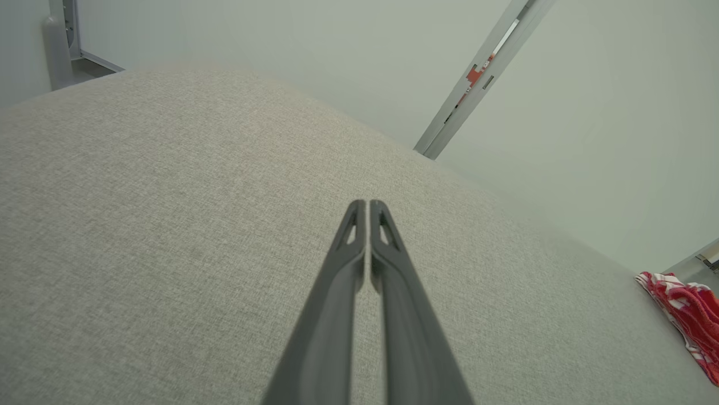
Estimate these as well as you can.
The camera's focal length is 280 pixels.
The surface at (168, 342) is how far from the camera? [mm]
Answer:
145 mm or so.
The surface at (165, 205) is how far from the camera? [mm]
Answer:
192 mm or so.
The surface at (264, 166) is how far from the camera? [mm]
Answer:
260 mm or so.
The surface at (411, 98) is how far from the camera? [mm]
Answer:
706 mm or so.
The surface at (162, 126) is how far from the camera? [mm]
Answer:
245 mm or so.
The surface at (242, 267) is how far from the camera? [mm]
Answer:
186 mm or so.
